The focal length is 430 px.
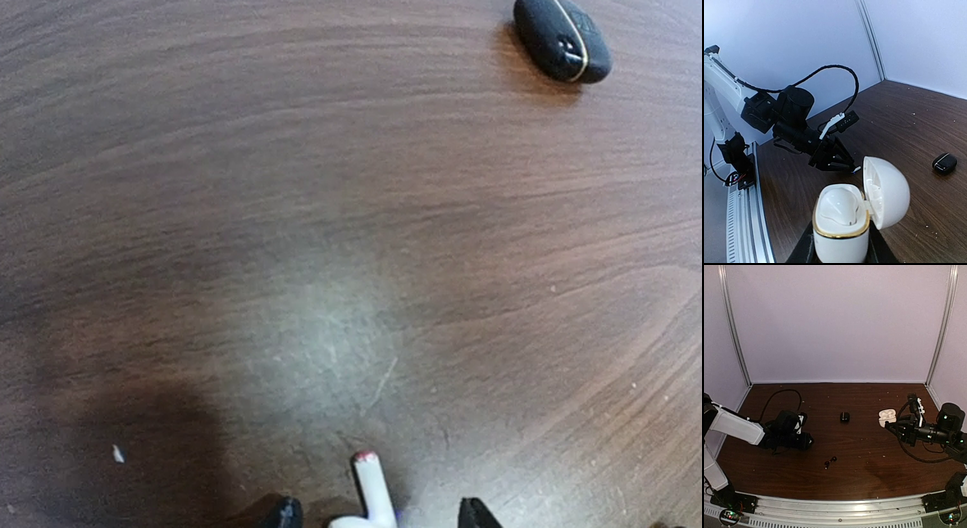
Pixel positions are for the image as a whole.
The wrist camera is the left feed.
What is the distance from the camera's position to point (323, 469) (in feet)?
0.337

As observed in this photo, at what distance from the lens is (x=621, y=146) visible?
0.573 feet

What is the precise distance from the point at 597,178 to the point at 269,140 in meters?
0.134

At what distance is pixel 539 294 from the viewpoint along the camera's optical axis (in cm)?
13.5

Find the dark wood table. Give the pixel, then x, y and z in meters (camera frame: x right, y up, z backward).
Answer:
[212,166], at (-0.041, 0.029, -0.121)

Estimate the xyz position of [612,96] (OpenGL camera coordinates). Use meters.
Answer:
(0.134, 0.090, -0.186)

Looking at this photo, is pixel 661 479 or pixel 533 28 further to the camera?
pixel 533 28

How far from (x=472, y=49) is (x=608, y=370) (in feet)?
0.462

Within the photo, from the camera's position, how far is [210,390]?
10.3cm

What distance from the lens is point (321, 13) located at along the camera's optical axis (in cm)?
15.2

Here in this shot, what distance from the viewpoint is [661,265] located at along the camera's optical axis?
0.158 metres

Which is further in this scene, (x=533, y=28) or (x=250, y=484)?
(x=533, y=28)

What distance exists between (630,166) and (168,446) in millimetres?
215

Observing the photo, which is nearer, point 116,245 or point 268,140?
point 116,245

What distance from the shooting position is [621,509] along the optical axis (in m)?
0.118

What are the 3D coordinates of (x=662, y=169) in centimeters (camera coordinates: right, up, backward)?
(16.1, 5.2, -18.1)

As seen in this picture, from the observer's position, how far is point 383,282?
123 millimetres

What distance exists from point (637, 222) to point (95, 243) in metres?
0.204
